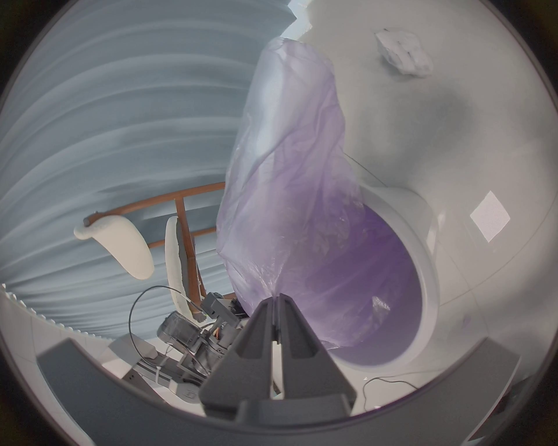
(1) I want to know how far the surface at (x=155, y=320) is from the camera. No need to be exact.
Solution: 56 inches.
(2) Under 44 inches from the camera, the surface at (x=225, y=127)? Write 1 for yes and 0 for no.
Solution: 1
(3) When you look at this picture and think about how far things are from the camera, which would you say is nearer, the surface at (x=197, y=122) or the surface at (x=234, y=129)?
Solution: The surface at (x=197, y=122).
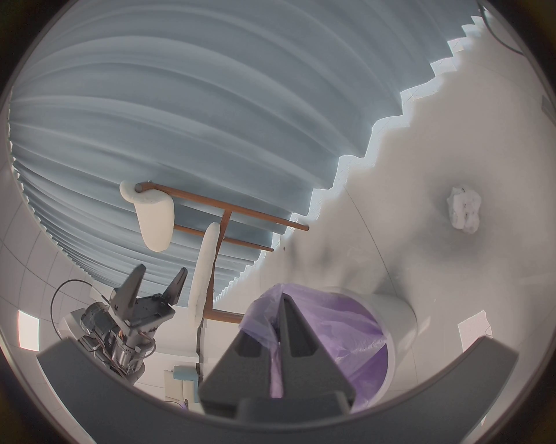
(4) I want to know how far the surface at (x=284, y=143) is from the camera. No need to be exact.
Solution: 19 inches.
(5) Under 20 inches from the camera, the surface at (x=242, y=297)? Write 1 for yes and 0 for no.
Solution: 0
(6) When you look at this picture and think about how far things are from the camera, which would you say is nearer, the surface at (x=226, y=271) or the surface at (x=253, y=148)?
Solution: The surface at (x=253, y=148).
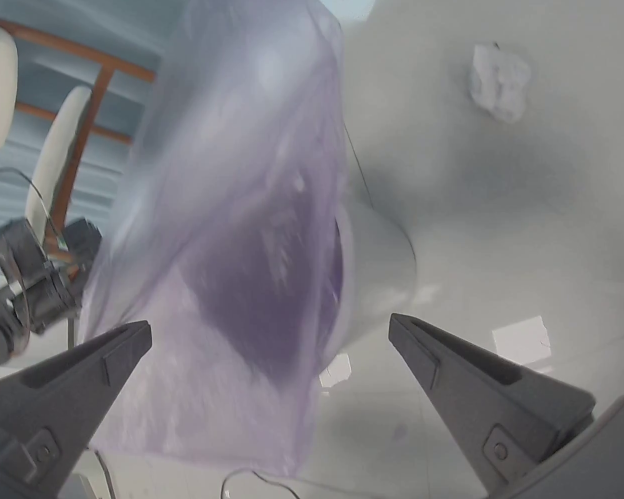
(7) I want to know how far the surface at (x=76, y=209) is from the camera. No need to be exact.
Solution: 38 inches.
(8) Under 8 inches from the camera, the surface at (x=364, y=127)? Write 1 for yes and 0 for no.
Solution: 0
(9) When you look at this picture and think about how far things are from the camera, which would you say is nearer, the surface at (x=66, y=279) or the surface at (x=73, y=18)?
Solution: The surface at (x=66, y=279).
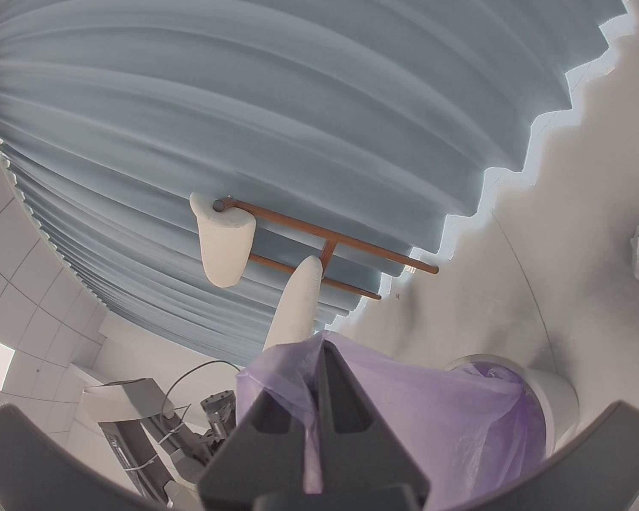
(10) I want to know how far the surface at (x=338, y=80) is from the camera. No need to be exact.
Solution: 17 inches.
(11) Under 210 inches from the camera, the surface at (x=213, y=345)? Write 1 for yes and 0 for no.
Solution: 1
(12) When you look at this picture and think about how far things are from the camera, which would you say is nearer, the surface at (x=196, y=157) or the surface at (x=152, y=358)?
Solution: The surface at (x=196, y=157).
